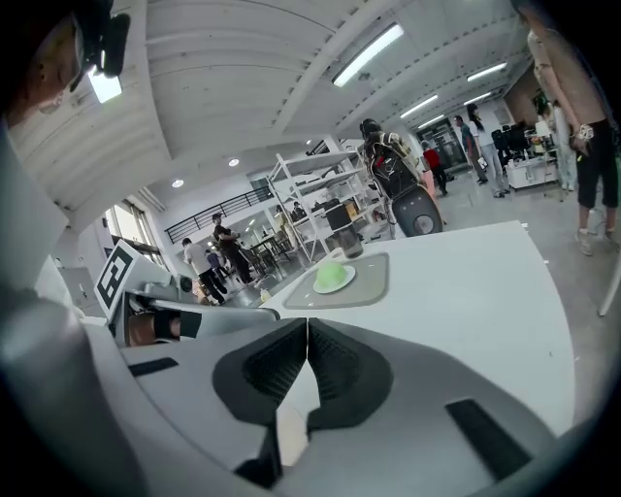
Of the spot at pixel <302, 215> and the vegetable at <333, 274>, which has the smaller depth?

the vegetable at <333, 274>

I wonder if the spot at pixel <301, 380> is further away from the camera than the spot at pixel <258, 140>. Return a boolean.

false

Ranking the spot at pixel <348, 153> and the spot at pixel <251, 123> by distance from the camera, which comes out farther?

the spot at pixel <348, 153>

